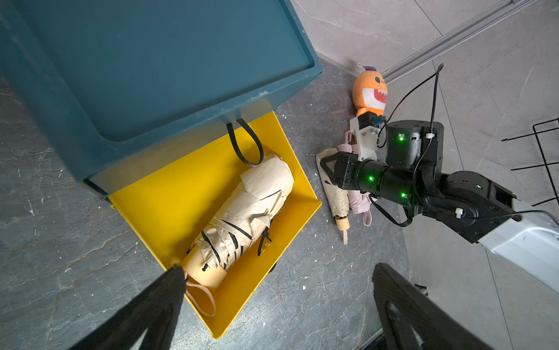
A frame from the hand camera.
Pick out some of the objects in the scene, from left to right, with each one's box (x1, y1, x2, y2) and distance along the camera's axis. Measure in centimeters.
blue cabinet with yellow drawer: [0, 0, 322, 195]; 8.9 cm
beige folded umbrella: [181, 155, 294, 288]; 23.6 cm

